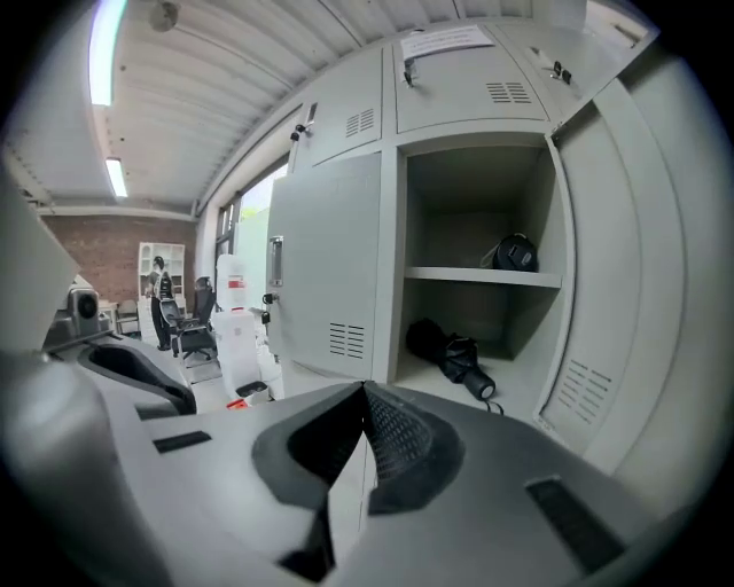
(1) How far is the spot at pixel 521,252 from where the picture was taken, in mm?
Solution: Measured from the camera, the spot at pixel 521,252 is 273 mm away.
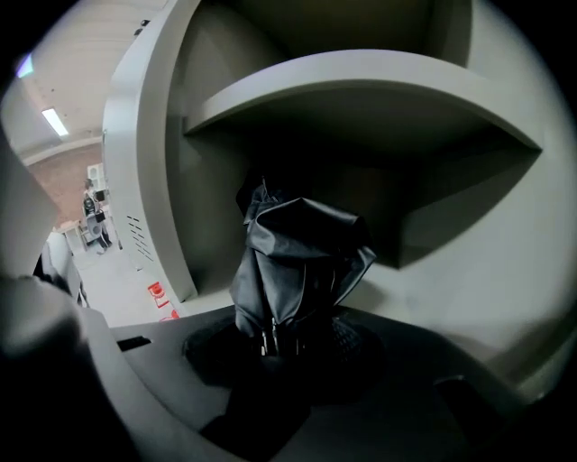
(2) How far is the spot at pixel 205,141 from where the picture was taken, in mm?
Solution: Measured from the camera, the spot at pixel 205,141 is 130 mm away.
